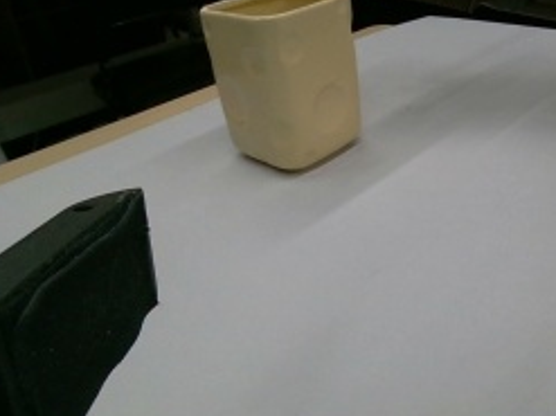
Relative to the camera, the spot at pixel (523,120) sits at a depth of 14.4 in.
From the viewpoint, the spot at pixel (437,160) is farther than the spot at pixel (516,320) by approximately 5.0 in.
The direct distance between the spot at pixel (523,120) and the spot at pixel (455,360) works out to 9.8 in.
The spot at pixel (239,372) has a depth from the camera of 8.5 in.
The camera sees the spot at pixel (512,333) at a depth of 7.9 in.
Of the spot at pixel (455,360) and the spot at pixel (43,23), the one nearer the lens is the spot at pixel (455,360).
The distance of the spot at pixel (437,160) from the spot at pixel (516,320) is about 6.1 in.
